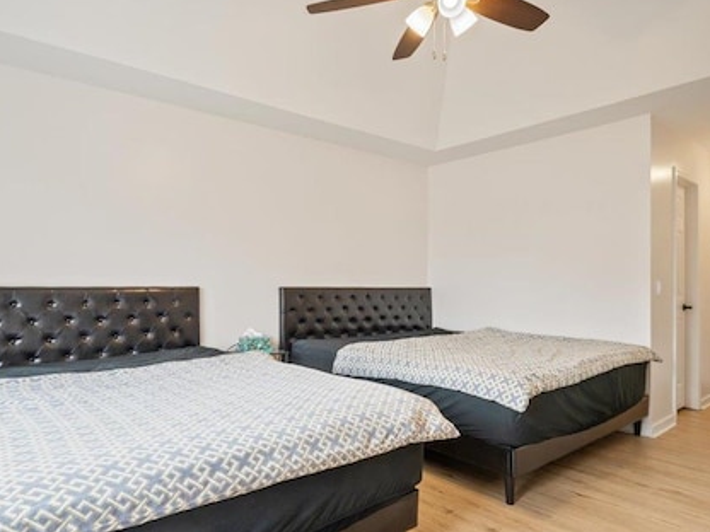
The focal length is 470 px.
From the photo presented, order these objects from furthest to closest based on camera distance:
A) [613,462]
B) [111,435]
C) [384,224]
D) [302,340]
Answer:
[384,224] > [302,340] > [613,462] > [111,435]

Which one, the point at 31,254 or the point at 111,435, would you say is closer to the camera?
the point at 111,435

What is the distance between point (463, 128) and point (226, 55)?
2335 mm

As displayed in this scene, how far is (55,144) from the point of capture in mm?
2891

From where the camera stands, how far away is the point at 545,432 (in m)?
2.74

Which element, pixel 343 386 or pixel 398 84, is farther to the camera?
pixel 398 84

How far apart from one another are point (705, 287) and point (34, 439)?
579 centimetres

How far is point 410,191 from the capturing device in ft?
17.3

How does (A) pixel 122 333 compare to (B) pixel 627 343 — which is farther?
(B) pixel 627 343

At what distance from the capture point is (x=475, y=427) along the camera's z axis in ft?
8.87

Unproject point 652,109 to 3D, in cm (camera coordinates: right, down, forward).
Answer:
(220, -116, 383)

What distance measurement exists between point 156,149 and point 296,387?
2290 millimetres

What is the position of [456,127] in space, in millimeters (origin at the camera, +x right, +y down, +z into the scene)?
(923, -1298, 4606)

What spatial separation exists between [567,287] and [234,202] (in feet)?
9.75

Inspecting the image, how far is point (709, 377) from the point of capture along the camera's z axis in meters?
5.08

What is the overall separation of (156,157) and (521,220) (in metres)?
3.31

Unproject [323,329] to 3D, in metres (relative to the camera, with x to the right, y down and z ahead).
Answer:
(-0.31, 0.59, 4.28)

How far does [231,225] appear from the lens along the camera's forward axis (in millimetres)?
3757

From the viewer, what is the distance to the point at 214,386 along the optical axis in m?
2.03

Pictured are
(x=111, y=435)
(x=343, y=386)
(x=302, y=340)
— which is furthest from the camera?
(x=302, y=340)

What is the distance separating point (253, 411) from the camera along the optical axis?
164 centimetres

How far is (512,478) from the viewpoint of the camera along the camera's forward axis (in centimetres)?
262

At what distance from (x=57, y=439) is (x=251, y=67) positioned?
9.12 ft
